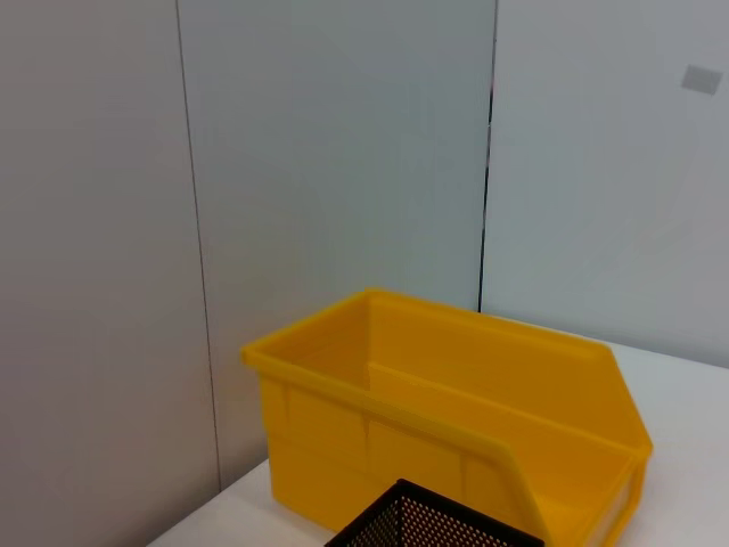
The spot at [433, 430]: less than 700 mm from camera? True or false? true
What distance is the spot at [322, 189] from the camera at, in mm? 534 mm or so.
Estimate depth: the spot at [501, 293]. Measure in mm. Close to 786 mm.
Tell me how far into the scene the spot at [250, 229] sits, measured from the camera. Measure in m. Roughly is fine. I'd estimate 0.48 m.
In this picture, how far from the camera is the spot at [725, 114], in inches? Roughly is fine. 24 in from the camera.
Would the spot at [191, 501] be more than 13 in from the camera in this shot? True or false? true
